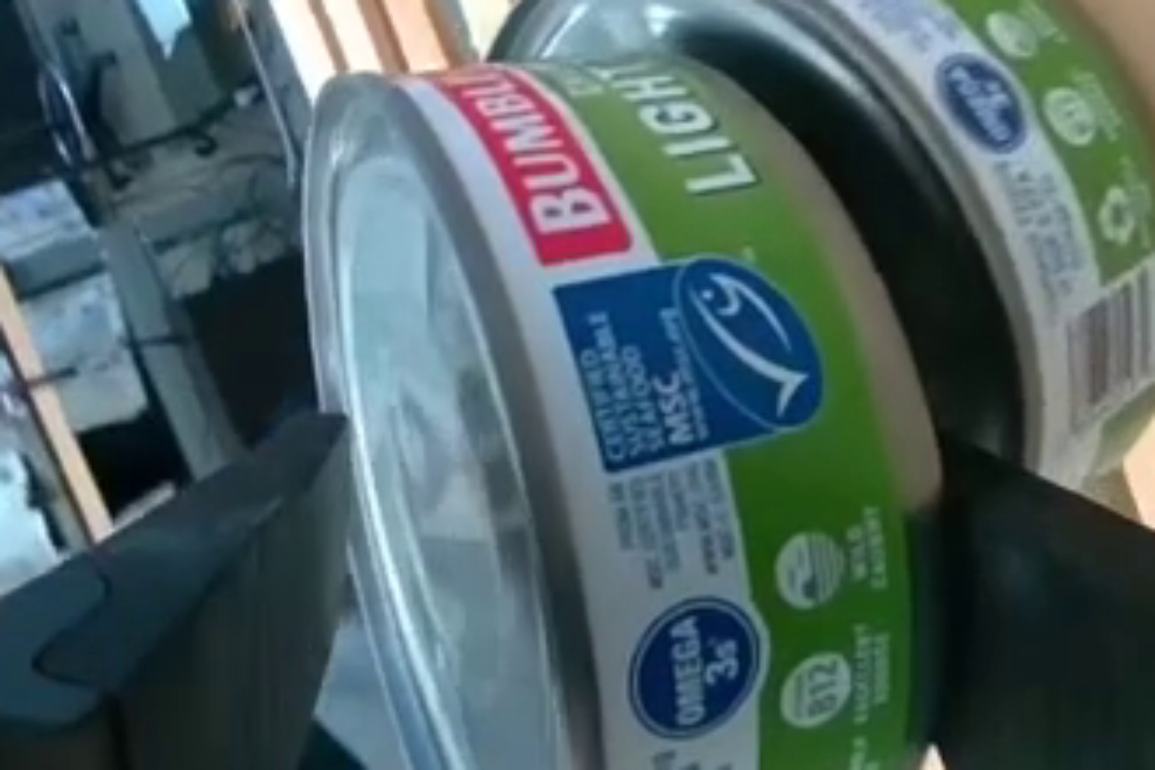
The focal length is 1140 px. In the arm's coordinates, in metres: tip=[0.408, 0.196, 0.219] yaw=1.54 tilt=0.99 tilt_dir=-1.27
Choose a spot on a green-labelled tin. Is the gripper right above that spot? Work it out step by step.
Green-labelled tin: pixel (610, 495)
Spot straight below the gripper: (622, 459)
Error right in the picture ≈ 0.018 m
Error up in the picture ≈ 0.022 m (measured in the arm's xy plane; from this camera angle, the point appears below the landing spot)
Picture right, in the arm's axes = (cos(yaw), sin(yaw)) = (cos(1.54), sin(1.54)) = (0.031, 1.000)
Picture up, in the arm's axes = (-sin(yaw), cos(yaw)) = (-1.000, 0.031)
Move = error right × picture right + error up × picture up = 0.018 × (0.031, 1.000) + 0.022 × (-1.000, 0.031) = (-0.021, 0.019) m
Goal = tip + move = (0.408, 0.196) + (-0.021, 0.019) = (0.387, 0.215) m
Distance to move = √((-0.021)² + 0.019²) = 0.028 m
Lined up (within 0.02 m)? 0.028 ≥ 0.02, so no
